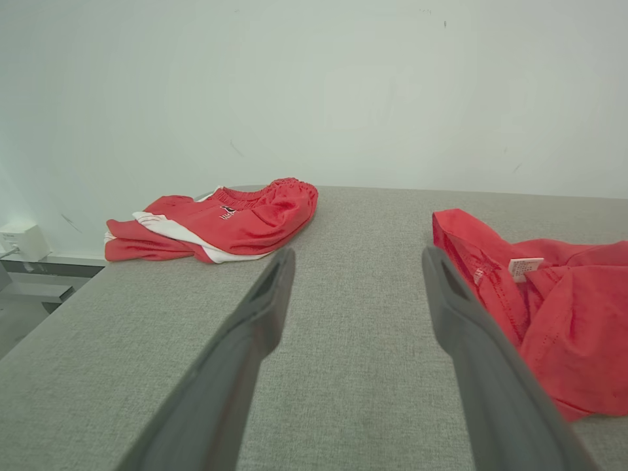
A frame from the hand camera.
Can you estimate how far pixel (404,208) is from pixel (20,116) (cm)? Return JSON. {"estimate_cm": 85.7}
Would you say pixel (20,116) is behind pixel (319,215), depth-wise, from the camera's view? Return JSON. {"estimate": true}
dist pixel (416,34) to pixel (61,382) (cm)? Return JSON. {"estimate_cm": 65.4}
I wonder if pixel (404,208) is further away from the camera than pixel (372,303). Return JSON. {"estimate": true}
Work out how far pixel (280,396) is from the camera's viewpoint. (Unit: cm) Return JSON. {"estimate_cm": 20.9}
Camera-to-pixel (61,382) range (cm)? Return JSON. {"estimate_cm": 23.8}
